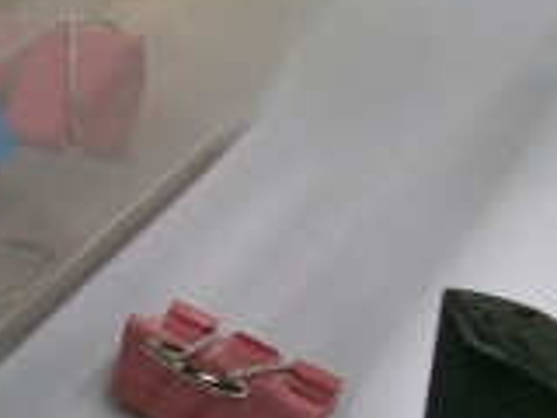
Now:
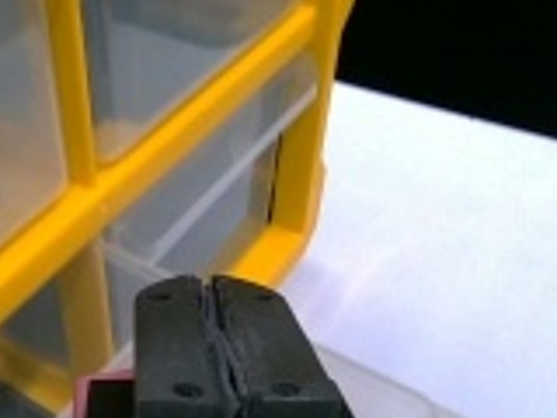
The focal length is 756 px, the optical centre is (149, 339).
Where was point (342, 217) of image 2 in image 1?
out of view
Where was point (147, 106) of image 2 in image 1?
out of view
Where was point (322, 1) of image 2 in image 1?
out of view
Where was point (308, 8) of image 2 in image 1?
out of view
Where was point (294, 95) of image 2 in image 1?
out of view
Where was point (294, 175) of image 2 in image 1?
out of view
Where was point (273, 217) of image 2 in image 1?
out of view
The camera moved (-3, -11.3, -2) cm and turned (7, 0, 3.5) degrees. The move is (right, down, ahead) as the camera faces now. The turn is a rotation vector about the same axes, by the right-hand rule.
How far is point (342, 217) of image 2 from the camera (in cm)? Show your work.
Same point in image 1: out of view, so can't triangulate
Depth by eye ≈ 36.7 cm
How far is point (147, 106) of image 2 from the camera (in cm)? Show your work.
Same point in image 1: out of view, so can't triangulate
Depth by eye ≈ 19.6 cm
